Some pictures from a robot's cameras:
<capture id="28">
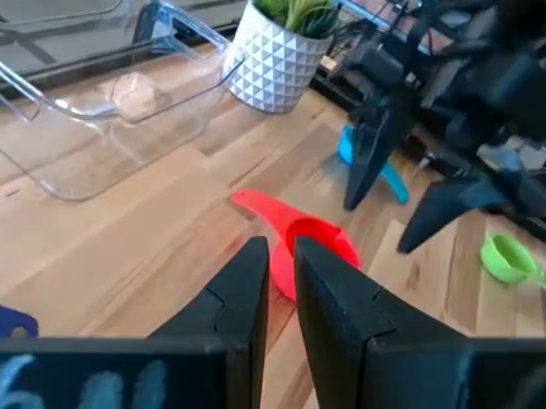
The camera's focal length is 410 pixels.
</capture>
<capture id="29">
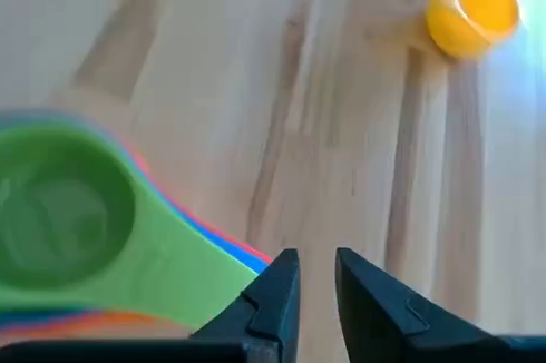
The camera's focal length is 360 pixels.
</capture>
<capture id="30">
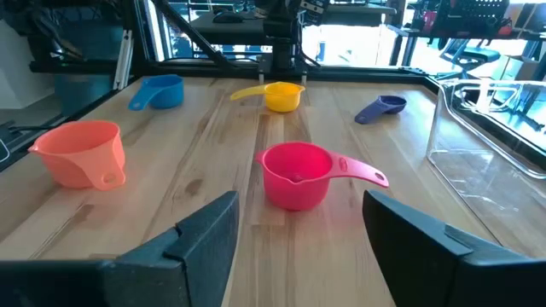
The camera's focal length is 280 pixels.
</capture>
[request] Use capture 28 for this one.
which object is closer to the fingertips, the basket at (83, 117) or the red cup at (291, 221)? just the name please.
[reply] The basket.
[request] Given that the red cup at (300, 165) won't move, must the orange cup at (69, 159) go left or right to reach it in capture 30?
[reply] Right.
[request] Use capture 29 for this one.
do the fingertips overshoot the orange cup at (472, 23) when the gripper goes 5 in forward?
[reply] Nope.
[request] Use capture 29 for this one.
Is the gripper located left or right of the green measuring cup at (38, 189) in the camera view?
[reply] Right.
